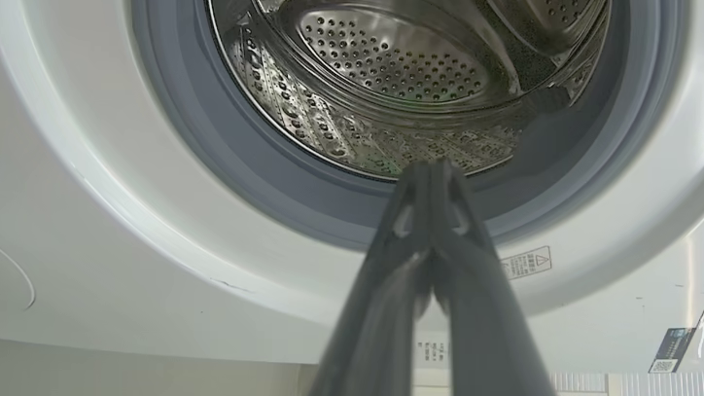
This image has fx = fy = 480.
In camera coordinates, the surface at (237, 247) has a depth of 43.4 cm.
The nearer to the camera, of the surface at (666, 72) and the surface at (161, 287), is the surface at (666, 72).
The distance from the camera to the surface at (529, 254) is 38.1 cm.
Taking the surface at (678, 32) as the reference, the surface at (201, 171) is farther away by 13.9 cm.
